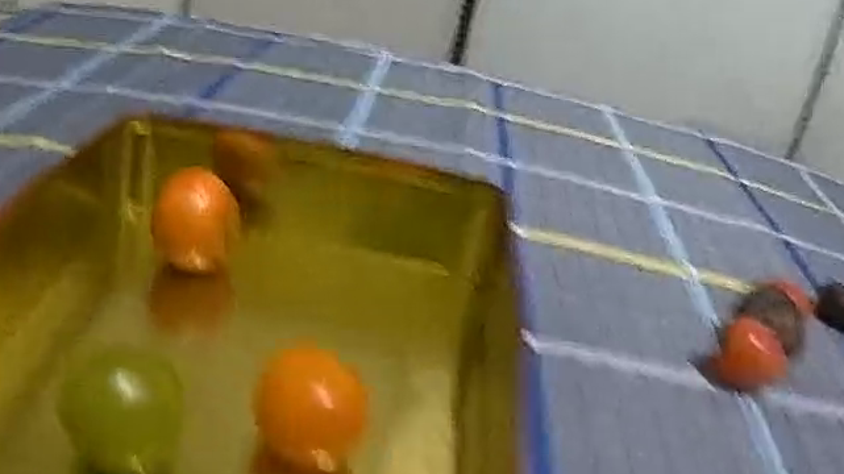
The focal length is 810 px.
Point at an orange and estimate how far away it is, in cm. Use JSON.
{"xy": [311, 399], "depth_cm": 24.1}
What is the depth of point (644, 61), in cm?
101.2
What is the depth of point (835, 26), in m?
0.935
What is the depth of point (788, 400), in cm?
35.0
